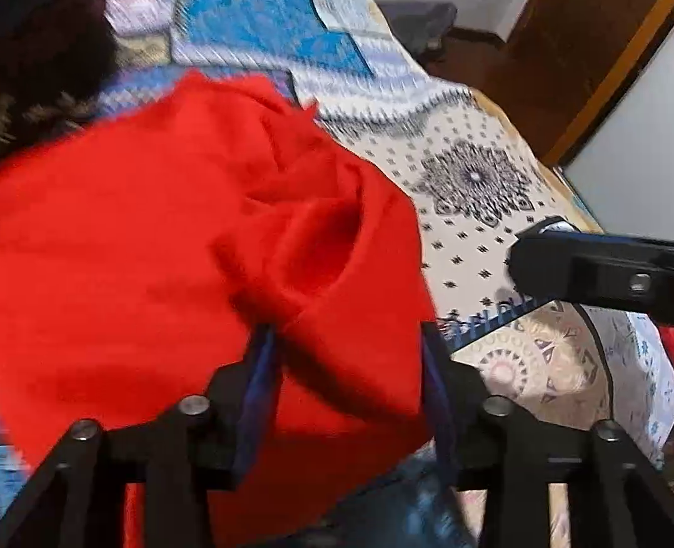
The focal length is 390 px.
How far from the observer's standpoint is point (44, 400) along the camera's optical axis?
0.354 ft

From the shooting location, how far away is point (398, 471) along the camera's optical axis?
16.6 centimetres

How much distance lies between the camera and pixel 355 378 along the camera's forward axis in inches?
4.34

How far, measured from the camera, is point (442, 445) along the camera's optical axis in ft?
0.262

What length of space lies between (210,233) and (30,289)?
3.48 inches

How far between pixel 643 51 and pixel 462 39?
50.59 inches

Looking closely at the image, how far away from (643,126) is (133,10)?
1238 mm

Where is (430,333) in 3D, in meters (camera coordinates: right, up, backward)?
(0.028, -0.018, -0.113)

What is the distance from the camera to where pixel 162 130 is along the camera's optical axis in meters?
0.190

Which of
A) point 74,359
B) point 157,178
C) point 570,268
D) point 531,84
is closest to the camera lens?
point 570,268

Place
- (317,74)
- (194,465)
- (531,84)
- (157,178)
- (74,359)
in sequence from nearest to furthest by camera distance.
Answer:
(194,465), (74,359), (157,178), (317,74), (531,84)

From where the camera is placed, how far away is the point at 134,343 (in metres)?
0.128

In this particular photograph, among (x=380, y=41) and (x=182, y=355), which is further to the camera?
(x=380, y=41)

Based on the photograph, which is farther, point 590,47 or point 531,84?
point 531,84

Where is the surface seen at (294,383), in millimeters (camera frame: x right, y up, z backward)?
(-14, -35, -120)

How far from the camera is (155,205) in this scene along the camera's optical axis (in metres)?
0.164

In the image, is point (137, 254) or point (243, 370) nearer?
point (243, 370)

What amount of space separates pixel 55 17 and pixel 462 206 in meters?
0.338

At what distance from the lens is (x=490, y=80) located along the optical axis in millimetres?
1579

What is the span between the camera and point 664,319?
2.71 inches

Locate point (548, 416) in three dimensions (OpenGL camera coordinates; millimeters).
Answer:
(115, -81, -178)

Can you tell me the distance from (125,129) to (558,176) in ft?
4.332

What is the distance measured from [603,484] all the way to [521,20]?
7.367 feet
